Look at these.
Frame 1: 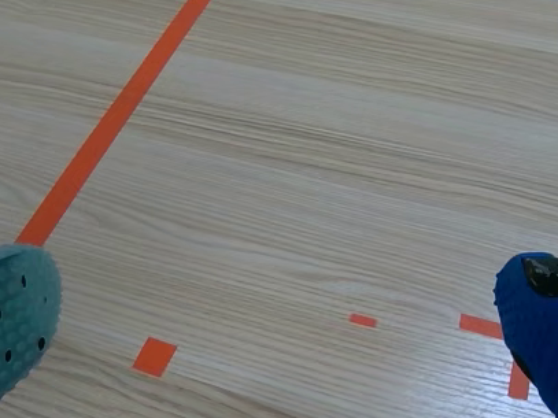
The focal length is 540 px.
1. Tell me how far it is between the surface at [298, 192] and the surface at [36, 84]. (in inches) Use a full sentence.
The surface at [298, 192] and the surface at [36, 84] are 9.3 inches apart.
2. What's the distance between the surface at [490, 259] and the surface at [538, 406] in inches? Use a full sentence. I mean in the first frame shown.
The straight-line distance between the surface at [490, 259] and the surface at [538, 406] is 3.6 inches.
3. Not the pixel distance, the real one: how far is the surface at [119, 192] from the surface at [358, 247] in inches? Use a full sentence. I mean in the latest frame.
In the real scene, the surface at [119, 192] and the surface at [358, 247] are separated by 6.5 inches, point to point.
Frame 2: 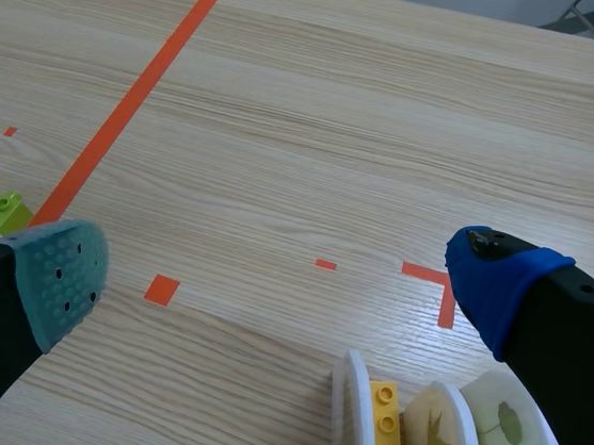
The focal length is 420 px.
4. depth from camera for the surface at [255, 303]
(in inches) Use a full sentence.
The depth of the surface at [255, 303] is 11.7 inches.
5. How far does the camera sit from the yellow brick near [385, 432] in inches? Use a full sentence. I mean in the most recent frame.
From the lens, the yellow brick near [385, 432] is about 9.3 inches away.
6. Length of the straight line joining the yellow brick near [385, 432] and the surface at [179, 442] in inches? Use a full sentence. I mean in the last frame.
The segment joining the yellow brick near [385, 432] and the surface at [179, 442] has a length of 4.9 inches.
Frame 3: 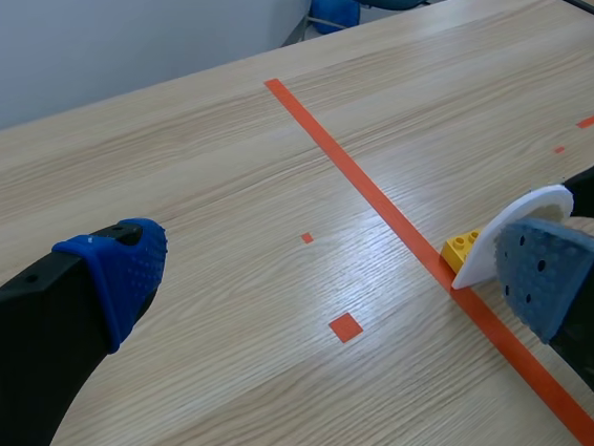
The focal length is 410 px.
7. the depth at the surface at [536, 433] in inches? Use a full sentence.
The picture puts the surface at [536, 433] at a depth of 11.0 inches.
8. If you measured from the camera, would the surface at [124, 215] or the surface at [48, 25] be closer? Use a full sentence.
Of the surface at [48, 25] and the surface at [124, 215], the one nearer the lens is the surface at [124, 215].
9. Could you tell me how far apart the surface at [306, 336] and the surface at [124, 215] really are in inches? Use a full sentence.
Measured in 3D, the distance from the surface at [306, 336] to the surface at [124, 215] is 8.1 inches.
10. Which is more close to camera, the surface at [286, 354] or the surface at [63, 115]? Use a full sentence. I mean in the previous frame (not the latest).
Of the surface at [286, 354] and the surface at [63, 115], the one in front from the camera's view is the surface at [286, 354].
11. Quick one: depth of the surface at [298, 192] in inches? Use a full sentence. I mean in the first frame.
In camera coordinates, the surface at [298, 192] has a depth of 14.2 inches.
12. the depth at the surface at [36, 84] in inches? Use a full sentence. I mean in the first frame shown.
By my estimate, the surface at [36, 84] is 17.5 inches from the camera.
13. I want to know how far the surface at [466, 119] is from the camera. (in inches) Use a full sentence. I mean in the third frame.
From where the picture was taken, the surface at [466, 119] is about 18.8 inches away.
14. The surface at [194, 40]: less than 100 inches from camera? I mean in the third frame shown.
yes
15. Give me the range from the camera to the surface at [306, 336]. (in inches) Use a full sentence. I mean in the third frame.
The camera depth at the surface at [306, 336] is 12.6 inches.
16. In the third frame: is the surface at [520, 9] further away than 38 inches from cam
no
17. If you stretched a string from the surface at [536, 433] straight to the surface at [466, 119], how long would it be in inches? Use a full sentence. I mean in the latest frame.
Taking depth into account, the surface at [536, 433] and the surface at [466, 119] are 13.1 inches apart.
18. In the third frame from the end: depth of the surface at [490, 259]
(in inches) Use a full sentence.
The z-distance from the camera to the surface at [490, 259] is 12.6 inches.
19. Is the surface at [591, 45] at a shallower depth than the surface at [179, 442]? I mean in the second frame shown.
no
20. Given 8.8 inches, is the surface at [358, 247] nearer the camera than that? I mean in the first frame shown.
no
